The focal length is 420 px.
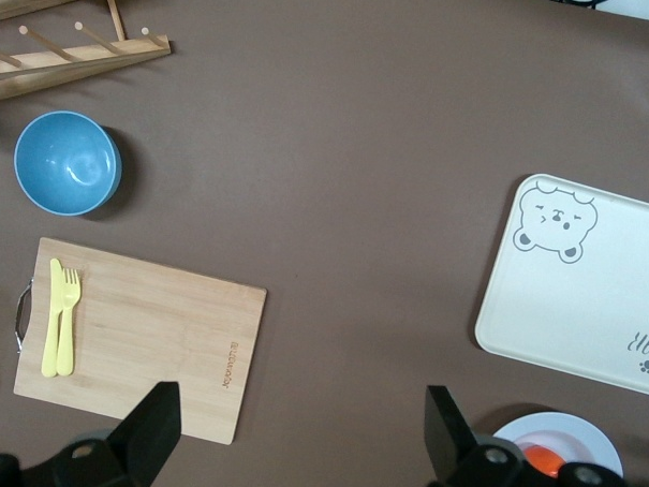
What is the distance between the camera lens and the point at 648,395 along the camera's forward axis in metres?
0.605

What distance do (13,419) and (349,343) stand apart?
0.517 meters

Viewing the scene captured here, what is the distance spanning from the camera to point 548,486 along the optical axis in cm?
9.9

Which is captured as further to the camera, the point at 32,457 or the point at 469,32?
the point at 32,457

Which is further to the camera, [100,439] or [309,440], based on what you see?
[309,440]

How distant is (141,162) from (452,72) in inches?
18.05

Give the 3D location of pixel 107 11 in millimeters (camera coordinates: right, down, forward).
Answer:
(-303, -324, 585)

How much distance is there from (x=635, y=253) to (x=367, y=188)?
399mm

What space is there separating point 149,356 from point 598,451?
665mm

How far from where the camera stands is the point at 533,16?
577 millimetres

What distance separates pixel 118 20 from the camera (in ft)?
1.890

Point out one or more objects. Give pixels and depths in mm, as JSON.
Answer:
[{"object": "plate", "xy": [583, 432], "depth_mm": 585}]

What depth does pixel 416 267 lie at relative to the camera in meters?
0.600

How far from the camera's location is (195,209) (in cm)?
59.9

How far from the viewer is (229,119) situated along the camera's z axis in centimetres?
59.1

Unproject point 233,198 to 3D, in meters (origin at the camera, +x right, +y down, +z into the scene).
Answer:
(-0.130, -0.063, 0.597)

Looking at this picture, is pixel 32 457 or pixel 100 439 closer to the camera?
pixel 100 439

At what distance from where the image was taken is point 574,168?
0.588 meters
